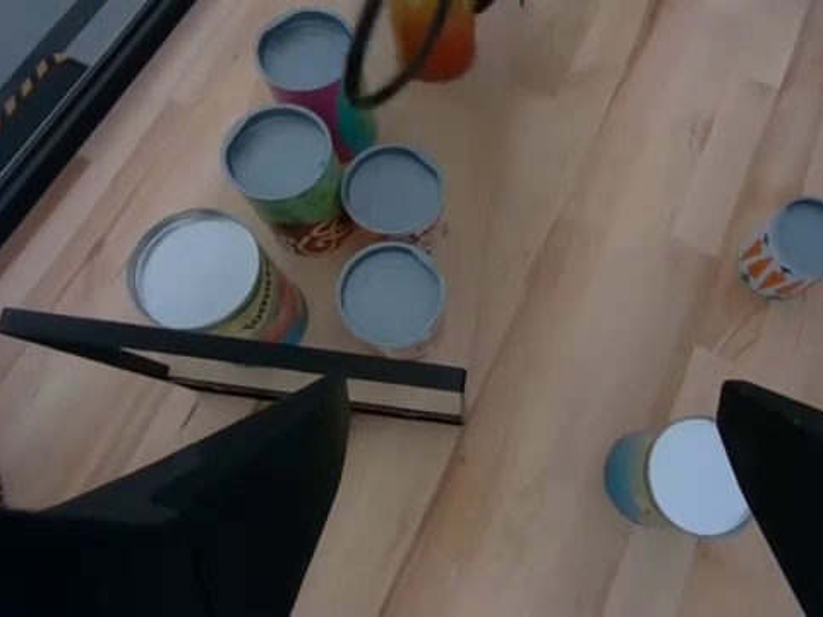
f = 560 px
If the gripper moves 0.6 m forward, will its fingertips overshoot the green can at (280, 163)?
A) Yes
B) No
=> A
The white-topped can at (672, 489) stays where it is. Does the silver-topped can at (391, 187) need to be moved left or right to reach it?
A) right
B) left
=> A
in the photo, does the silver-topped can at (391, 187) have to go down or up to get to the white-topped can at (672, 489)?
A) up
B) down
=> B
Given that the white-topped can at (672, 489) won't move, must the green can at (280, 163) go left or right to reach it?
A) right
B) left
=> A
Assuming the white-topped can at (672, 489) stays put, should the green can at (280, 163) be carried down or up in the picture to reach it?
A) down
B) up
=> A
